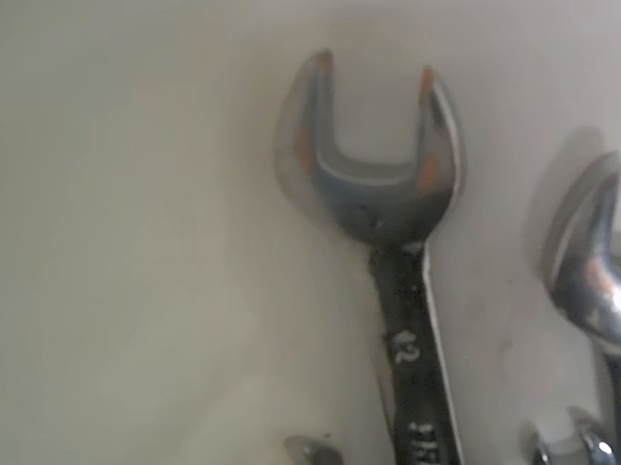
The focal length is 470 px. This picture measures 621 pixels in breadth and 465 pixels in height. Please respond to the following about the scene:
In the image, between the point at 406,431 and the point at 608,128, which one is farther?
the point at 406,431

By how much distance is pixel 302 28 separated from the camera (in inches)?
2.74

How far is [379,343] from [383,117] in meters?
0.036

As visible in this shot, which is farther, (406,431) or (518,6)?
(406,431)

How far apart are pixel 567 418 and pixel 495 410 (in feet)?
0.043

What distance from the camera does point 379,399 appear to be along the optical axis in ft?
0.282

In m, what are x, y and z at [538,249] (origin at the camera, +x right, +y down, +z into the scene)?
(0.036, 0.002, 0.067)

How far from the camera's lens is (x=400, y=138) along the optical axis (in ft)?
0.223

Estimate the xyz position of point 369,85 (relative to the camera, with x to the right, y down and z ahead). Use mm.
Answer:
(9, -20, 68)

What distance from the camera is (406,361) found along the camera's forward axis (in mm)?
79

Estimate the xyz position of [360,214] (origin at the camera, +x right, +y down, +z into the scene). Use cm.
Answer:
(0.8, -0.3, 7.1)

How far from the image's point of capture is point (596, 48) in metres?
0.054

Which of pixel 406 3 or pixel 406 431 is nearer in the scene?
pixel 406 3

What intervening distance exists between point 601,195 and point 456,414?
46 mm

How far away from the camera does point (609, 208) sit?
0.194ft

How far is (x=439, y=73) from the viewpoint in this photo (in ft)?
0.208

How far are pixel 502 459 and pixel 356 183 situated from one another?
57mm

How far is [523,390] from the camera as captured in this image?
3.02 inches

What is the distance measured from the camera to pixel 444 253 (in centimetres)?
7.3
